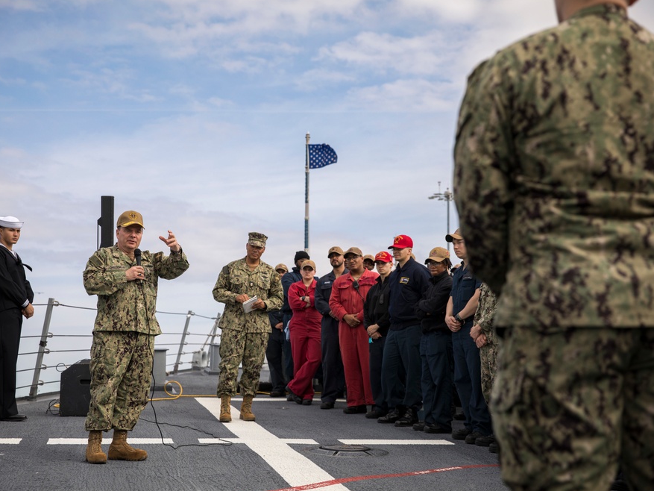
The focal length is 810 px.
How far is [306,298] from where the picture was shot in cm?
1321

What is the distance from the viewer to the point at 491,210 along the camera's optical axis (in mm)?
2339

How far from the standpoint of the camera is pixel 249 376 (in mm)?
9910

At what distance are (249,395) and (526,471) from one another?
7.95 m

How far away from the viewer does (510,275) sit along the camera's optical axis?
2.29m

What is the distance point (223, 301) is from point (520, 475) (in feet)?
26.0

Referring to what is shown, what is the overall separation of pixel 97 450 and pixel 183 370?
529 inches

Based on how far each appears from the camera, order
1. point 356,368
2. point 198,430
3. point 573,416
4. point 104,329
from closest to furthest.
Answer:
point 573,416 → point 104,329 → point 198,430 → point 356,368

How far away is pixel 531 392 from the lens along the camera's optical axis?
7.08 feet

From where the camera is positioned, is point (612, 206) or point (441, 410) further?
point (441, 410)

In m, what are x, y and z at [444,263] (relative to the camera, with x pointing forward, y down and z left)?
(9.51, 0.21, -1.38)

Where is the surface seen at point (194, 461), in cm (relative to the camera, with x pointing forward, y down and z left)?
(683, 183, 113)

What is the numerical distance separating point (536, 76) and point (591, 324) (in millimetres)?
706

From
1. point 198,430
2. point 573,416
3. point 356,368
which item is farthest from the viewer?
point 356,368

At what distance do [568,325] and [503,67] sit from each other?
75 centimetres

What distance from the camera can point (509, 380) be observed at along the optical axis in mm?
2208

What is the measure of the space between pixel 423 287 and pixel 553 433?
802 centimetres

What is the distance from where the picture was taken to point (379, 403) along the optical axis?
10.9 meters

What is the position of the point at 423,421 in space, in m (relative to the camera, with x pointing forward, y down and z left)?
(9.70, 2.12, -1.16)

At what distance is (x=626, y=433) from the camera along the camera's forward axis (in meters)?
2.22

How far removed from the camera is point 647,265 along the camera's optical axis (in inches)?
85.3

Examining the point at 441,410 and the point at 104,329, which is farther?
the point at 441,410

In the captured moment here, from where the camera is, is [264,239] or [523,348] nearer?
[523,348]
